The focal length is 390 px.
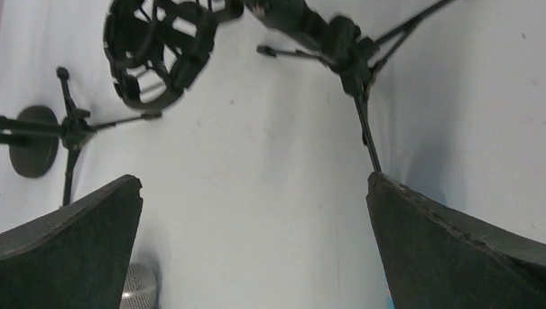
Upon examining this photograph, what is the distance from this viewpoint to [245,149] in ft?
1.28

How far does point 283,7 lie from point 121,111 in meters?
0.37

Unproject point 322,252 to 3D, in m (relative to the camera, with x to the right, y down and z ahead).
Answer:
(0.043, 0.085, 0.345)

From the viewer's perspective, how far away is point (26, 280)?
73mm

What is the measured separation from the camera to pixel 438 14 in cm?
30.9

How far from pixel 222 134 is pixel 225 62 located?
7.6 cm

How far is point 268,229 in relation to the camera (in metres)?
0.37

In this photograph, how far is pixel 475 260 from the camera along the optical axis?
81 mm

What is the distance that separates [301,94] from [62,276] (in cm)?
29.7

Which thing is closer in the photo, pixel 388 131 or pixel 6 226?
pixel 388 131

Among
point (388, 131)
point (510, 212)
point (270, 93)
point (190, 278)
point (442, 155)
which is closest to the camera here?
point (510, 212)

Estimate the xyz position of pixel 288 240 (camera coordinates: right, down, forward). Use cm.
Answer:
(1.4, 7.9, 36.1)

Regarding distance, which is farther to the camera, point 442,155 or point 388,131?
point 388,131

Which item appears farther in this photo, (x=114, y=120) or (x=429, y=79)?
(x=114, y=120)

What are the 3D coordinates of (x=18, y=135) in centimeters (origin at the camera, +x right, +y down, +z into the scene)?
(-36.6, -2.8, 53.8)

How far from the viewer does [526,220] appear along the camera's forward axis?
276 millimetres

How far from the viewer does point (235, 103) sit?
39.7cm

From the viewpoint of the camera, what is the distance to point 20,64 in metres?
0.60

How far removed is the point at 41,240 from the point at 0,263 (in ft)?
0.05

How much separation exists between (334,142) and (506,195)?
0.440 feet

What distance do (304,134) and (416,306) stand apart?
0.842 feet

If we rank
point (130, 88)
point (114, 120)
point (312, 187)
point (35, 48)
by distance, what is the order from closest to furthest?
point (130, 88) < point (312, 187) < point (114, 120) < point (35, 48)

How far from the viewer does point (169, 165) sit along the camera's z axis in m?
0.44
